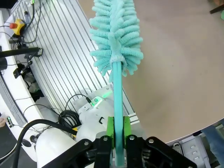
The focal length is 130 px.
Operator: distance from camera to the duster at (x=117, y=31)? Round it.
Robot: Depth: 5 in.
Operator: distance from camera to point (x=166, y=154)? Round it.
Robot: Depth: 3 in.
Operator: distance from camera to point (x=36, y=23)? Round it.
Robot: Depth: 23 in.
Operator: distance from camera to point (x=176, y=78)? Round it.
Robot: Depth: 14 in.
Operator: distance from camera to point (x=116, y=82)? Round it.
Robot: Depth: 5 in.
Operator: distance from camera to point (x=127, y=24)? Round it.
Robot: Depth: 5 in.
